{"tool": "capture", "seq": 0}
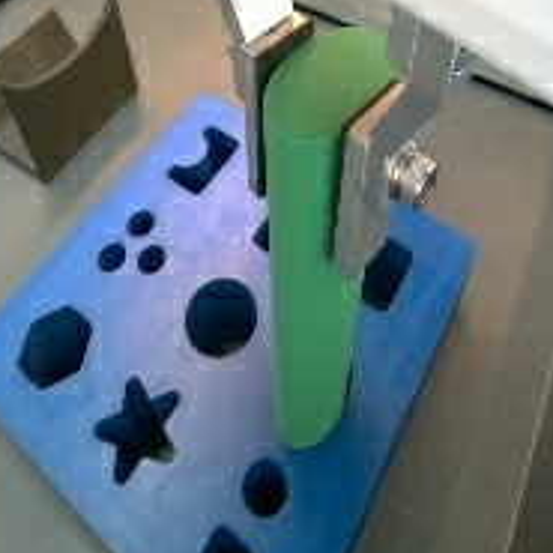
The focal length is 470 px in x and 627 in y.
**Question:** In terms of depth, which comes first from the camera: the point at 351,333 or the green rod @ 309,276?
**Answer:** The green rod @ 309,276

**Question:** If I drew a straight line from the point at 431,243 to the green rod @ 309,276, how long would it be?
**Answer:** About 166 mm

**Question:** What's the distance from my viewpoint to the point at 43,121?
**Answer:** About 392 mm

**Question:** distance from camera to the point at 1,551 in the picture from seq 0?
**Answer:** About 268 mm

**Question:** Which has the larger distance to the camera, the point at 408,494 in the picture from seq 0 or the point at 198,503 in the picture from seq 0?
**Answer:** The point at 408,494 in the picture from seq 0

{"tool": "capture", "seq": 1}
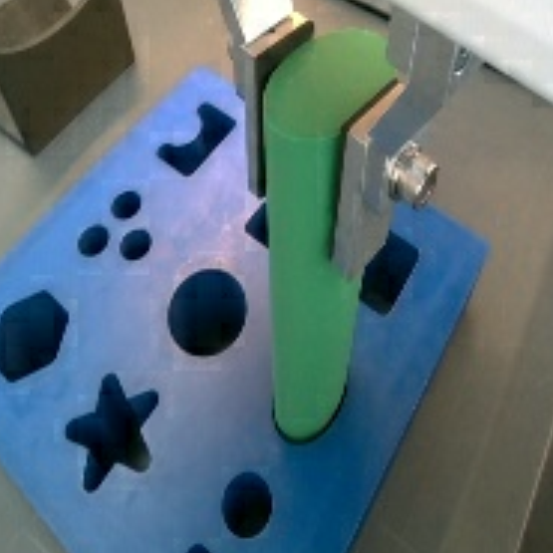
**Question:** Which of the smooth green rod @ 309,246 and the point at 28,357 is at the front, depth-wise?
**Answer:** The smooth green rod @ 309,246

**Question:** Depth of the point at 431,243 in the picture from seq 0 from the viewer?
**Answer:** About 297 mm

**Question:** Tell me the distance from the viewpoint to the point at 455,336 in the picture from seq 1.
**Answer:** About 301 mm

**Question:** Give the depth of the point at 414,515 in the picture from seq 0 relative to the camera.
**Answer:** About 265 mm

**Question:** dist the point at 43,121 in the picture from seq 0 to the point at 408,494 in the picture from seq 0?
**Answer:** About 354 mm

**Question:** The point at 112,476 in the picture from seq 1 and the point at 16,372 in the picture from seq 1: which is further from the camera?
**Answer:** The point at 16,372 in the picture from seq 1

